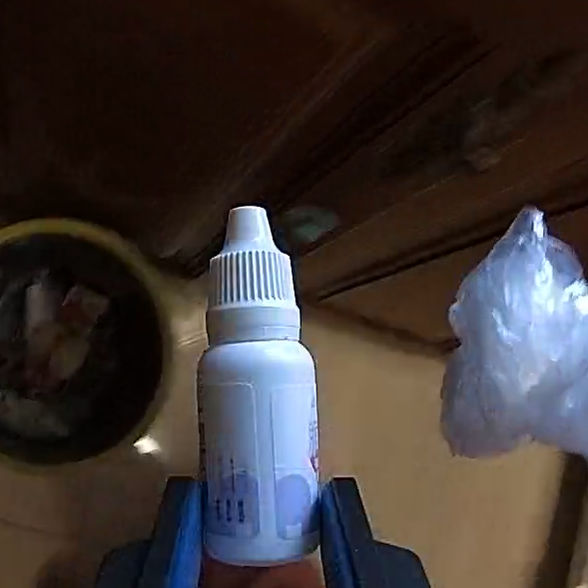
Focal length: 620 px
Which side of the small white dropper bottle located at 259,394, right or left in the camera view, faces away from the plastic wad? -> left
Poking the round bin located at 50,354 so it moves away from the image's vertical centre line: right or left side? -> right
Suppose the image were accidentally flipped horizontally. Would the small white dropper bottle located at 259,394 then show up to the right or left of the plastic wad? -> right
